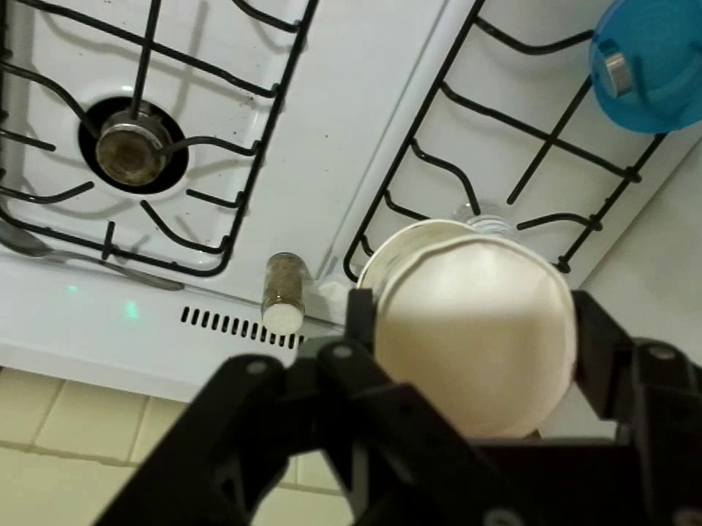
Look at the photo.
depth excess of the spot at 59,490 over the spot at 619,28: 78 millimetres
depth gap the spot at 169,141 vs the spot at 365,375: 408 millimetres
the spot at 678,159 observed depth: 537 millimetres
the spot at 170,444 or the spot at 613,357 in front: the spot at 170,444
measured distance the spot at 613,357 to the spot at 678,159: 507 millimetres
distance from the spot at 365,375 to the spot at 169,141: 466 millimetres
